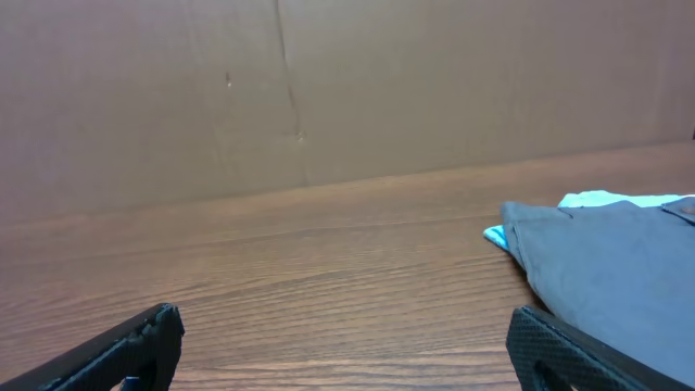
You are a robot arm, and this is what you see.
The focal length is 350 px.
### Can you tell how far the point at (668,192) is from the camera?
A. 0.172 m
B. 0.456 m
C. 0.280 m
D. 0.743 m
B

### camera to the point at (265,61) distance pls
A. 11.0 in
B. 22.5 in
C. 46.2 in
B

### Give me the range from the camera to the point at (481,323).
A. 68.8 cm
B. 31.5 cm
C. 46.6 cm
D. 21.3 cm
B

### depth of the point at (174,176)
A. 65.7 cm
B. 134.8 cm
A

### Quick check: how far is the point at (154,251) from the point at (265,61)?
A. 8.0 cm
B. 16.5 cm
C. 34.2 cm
C

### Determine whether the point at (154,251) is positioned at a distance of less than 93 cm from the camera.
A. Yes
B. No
A

